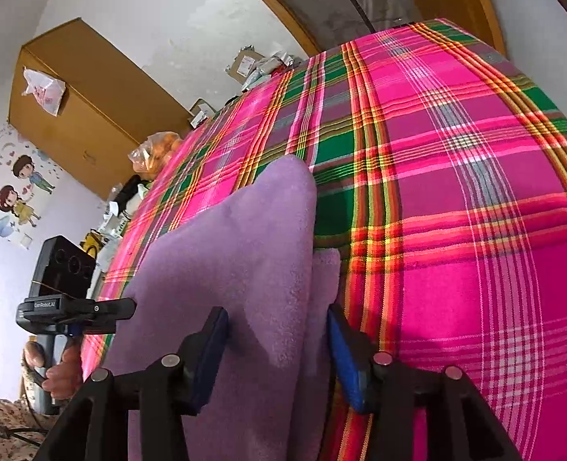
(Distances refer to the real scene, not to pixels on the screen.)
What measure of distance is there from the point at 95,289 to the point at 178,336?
141.7 cm

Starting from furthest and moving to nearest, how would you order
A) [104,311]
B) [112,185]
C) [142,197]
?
[112,185] → [142,197] → [104,311]

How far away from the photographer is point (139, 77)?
1.280 metres

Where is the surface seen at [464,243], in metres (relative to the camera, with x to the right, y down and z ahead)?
(0.090, 0.005, 0.100)

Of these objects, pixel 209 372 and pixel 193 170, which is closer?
pixel 209 372

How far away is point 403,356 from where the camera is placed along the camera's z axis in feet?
0.296

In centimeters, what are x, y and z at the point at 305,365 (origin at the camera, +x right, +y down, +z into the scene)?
(1.0, 5.7, 9.5)

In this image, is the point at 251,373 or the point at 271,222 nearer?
the point at 251,373

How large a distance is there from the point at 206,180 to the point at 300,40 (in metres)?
1.334

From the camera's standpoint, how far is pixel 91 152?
48.44 inches

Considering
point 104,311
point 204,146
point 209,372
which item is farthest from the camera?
point 204,146

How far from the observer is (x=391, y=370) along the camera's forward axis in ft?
0.216

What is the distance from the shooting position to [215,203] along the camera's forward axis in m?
0.287

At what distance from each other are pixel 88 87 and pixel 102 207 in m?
0.753

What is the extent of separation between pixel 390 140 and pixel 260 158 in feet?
0.498

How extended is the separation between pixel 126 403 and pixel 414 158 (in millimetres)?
198

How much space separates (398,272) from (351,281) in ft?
0.086

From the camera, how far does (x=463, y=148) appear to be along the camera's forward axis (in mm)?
127

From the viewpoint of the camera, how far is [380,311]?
109 mm

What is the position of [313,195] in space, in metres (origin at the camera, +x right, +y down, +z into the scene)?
(0.017, -0.020, 0.142)

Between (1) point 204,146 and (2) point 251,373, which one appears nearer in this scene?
(2) point 251,373

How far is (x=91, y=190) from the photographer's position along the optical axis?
1562 millimetres

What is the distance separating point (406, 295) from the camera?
0.347ft
